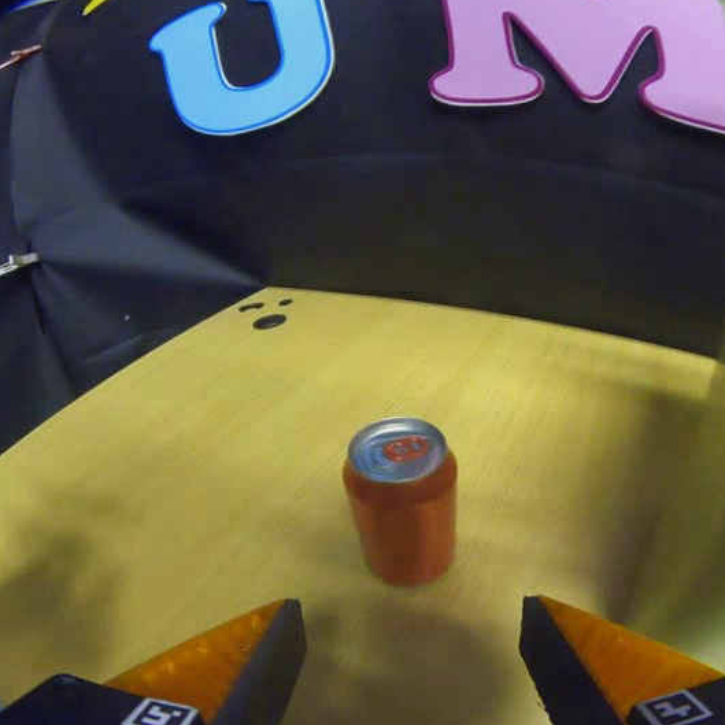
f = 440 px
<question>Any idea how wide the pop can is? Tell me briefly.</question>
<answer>The breadth of the pop can is about 5.5 centimetres.</answer>
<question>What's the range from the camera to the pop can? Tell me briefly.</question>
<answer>The camera is separated from the pop can by 22.0 centimetres.</answer>
